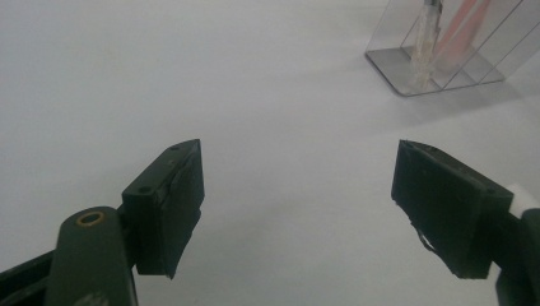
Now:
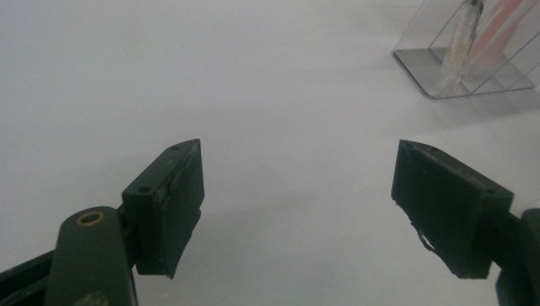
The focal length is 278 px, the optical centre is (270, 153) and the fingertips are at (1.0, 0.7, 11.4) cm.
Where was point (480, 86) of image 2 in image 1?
[450, 81]
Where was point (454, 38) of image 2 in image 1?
[418, 38]
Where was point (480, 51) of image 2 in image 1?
[442, 48]
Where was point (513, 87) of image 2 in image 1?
[484, 80]
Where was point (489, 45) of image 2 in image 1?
[450, 42]
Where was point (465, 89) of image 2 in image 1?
[436, 85]
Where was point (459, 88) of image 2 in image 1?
[429, 84]
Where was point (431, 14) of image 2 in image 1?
[396, 15]
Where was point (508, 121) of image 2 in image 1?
[481, 114]
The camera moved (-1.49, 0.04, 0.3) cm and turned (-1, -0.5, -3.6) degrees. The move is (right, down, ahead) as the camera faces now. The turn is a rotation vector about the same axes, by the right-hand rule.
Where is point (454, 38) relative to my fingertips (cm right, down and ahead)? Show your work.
Match in image 1: (418, 38)
Lens distortion: small
With the camera's turn undone = (418, 38) rotated by (1, 0.5, 3.6) degrees = (429, 41)
Shift in x = 429 - 454 = -25 px
Pixels from centre = 429 - 270 = 159 px
Depth = (focal length * move right - pixels from centre * move ahead) / shift = (278 * (-1.49) - 159 * 0.3) / (-25) = (-414.22 - 47.7) / (-25) = -461.92 / (-25) = 18.5 cm
Right of the camera: about 12.4 cm
Down from the camera: about -7.7 cm
Offset = (right, down, depth) - fingertips = (12.4, -7.7, 18.5) - (1.0, 0.7, 11.4) = (11.4, -8.4, 7.1) cm
Between the fingers? no
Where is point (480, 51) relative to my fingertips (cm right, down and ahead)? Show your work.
Match in image 1: (442, 48)
Lens distortion: small
With the camera's turn undone = (442, 48) rotated by (1, 0.5, 3.6) degrees = (453, 53)
Shift in x = 453 - 480 = -27 px
Pixels from centre = 453 - 270 = 183 px
Depth = (focal length * move right - pixels from centre * move ahead) / shift = (278 * (-1.49) - 183 * 0.3) / (-27) = (-414.22 - 54.9) / (-27) = -469.12 / (-27) = 17.4 cm
Right of the camera: about 13.4 cm
Down from the camera: about -6.4 cm
Offset = (right, down, depth) - fingertips = (13.4, -6.4, 17.4) - (1.0, 0.7, 11.4) = (12.4, -7.1, 6.0) cm
Between the fingers? no
